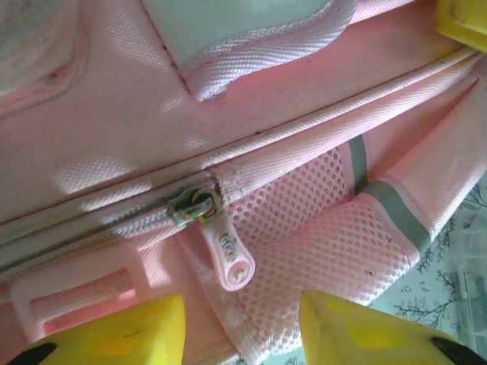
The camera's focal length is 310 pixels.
The side offset from the fingertips to the bag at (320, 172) works out to 3 cm to the right.
From the look of it, the bag is 12 cm from the camera.
